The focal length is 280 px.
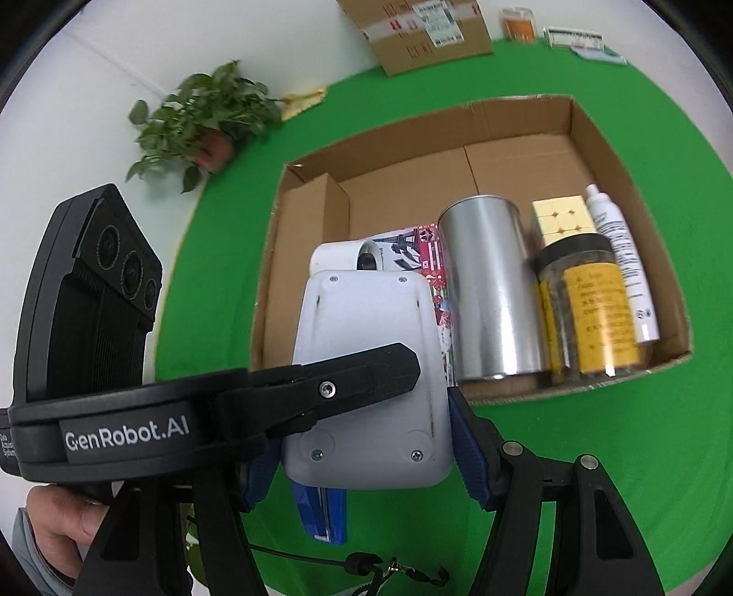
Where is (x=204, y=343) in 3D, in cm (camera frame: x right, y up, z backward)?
(-35.3, -5.6, -54.0)

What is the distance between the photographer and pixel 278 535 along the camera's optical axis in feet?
1.032

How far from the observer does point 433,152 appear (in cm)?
40.0

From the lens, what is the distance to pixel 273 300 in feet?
1.110

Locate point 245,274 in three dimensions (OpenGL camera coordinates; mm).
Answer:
(-249, 87, -540)

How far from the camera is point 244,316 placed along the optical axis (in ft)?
1.633

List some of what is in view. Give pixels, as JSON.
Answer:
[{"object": "taped carton", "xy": [425, 32]}, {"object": "metal can", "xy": [490, 284]}, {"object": "green cloth", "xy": [641, 451]}, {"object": "blue stapler", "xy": [320, 513]}, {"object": "yellow cube", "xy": [561, 215]}, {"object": "box", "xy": [608, 158]}]

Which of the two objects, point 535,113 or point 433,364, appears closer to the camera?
point 433,364

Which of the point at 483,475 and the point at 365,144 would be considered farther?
the point at 365,144

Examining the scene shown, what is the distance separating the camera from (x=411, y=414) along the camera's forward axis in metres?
0.097

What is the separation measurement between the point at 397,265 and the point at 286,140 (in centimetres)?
66.4

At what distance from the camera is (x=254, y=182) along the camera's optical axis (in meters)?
0.680

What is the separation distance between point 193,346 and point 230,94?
0.797 metres

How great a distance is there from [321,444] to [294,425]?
0.090ft

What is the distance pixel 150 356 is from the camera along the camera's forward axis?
0.665 metres

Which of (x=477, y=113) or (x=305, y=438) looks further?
(x=477, y=113)

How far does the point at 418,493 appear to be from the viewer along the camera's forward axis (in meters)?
0.273

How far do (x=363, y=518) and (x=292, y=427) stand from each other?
0.994 ft
